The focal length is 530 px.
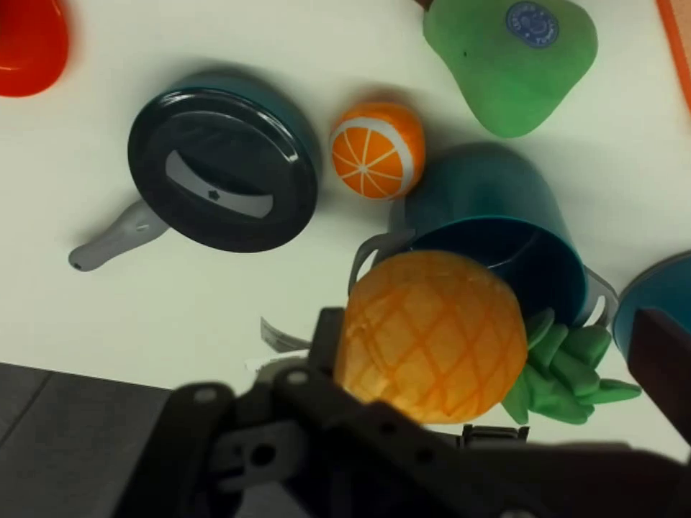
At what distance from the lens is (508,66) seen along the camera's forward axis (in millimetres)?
236

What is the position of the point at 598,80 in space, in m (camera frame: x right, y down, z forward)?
(0.141, -0.100, 0.287)

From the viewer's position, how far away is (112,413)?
0.846 metres

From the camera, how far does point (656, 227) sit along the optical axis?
0.343m

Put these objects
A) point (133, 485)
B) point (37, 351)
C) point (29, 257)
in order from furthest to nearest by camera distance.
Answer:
1. point (37, 351)
2. point (29, 257)
3. point (133, 485)

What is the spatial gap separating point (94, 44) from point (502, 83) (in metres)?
0.229

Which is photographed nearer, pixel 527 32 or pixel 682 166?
pixel 527 32

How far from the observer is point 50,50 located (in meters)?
0.307

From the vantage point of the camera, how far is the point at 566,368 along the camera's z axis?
0.276 metres

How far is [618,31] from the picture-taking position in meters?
0.269

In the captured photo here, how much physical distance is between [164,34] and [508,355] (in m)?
0.252

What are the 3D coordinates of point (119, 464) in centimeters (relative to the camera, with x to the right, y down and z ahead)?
(-33.4, 30.6, 80.9)

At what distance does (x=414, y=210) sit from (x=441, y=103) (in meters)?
0.066

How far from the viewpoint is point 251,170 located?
1.033ft

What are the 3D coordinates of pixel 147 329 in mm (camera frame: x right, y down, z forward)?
(-170, 61, 469)

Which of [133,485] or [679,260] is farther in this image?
[679,260]

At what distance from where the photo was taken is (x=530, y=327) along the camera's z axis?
0.290m

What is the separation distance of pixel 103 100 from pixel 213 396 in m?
0.282

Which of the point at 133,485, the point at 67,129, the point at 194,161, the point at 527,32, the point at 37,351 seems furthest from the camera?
the point at 37,351

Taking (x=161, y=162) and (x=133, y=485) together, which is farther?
(x=161, y=162)

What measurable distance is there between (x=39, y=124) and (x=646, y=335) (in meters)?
0.362

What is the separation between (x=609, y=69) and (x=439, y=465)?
275 millimetres

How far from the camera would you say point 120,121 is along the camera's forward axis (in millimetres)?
341
